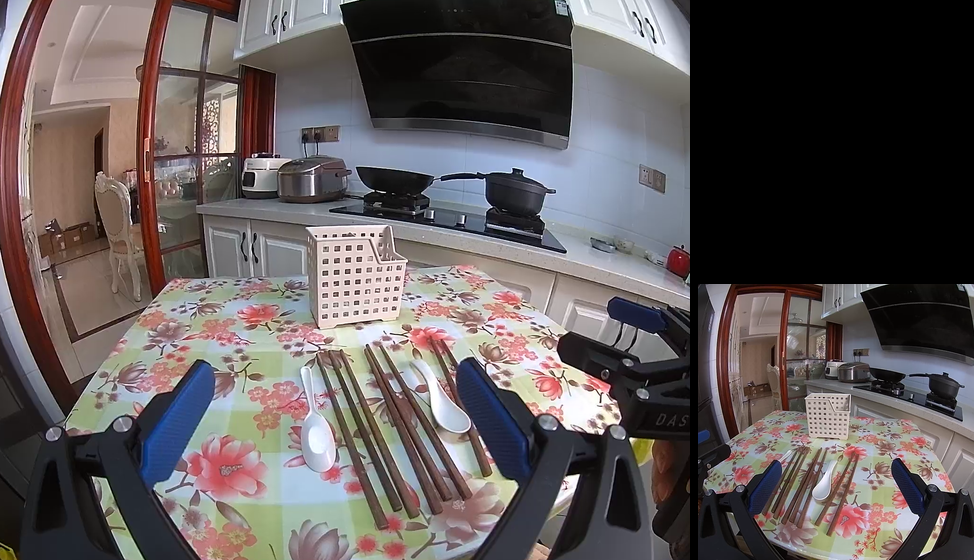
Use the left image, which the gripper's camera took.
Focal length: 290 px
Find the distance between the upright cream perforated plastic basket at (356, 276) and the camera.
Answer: roughly 0.44 meters
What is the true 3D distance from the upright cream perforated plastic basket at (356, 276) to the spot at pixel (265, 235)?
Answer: roughly 0.80 meters
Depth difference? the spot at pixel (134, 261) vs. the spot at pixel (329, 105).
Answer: roughly 0.55 meters
